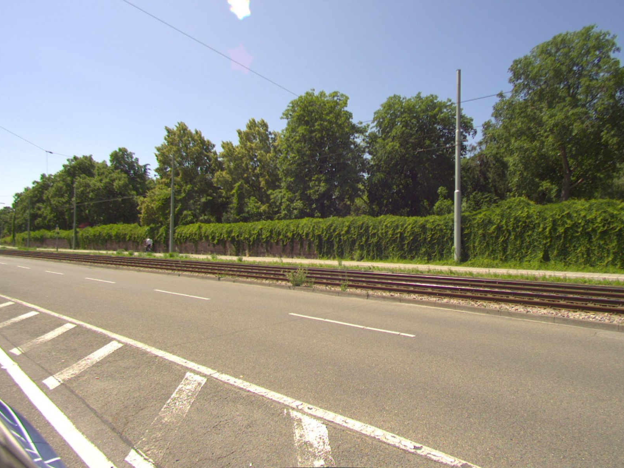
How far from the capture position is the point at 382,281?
15.5 meters

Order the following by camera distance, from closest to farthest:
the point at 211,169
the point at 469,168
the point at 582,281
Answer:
the point at 582,281
the point at 469,168
the point at 211,169

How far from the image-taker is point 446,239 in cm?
2148

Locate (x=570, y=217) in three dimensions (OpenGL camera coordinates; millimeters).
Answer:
(11896, 724, -17358)

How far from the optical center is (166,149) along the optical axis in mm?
47829

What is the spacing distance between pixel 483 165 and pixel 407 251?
2319cm

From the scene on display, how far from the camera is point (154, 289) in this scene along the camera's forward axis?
40.8 feet

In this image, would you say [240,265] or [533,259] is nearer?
[533,259]

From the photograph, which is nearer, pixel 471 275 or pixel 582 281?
pixel 582 281

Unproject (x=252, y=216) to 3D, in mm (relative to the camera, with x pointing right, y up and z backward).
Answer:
(-7052, 2036, -46789)

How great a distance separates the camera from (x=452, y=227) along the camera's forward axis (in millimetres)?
21257

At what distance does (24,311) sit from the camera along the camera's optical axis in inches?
333

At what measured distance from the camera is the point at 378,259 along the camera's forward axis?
2453 cm

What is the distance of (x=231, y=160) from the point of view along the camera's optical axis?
44.6 metres

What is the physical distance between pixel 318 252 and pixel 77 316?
20937mm

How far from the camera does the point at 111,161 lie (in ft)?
235

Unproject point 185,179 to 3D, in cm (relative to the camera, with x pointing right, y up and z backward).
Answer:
(-1476, 617, -4646)

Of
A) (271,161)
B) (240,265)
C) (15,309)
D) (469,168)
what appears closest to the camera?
(15,309)

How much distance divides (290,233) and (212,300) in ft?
65.5

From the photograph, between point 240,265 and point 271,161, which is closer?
point 240,265

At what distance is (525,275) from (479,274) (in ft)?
5.77

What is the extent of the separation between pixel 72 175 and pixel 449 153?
68.7 meters

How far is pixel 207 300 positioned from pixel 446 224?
1545 cm
